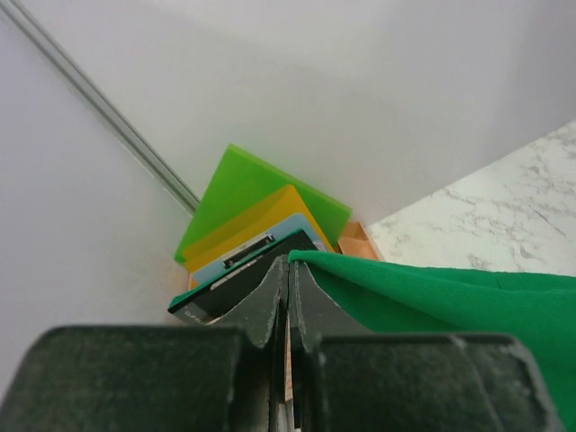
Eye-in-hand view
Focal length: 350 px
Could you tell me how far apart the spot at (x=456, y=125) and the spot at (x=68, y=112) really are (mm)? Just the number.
767
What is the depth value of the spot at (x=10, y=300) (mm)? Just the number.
359
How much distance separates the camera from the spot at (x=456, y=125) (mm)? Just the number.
779
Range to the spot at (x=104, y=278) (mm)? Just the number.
485
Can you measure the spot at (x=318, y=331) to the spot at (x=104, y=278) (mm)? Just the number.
495
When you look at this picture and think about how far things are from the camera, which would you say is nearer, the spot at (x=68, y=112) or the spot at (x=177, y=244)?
spot at (x=68, y=112)
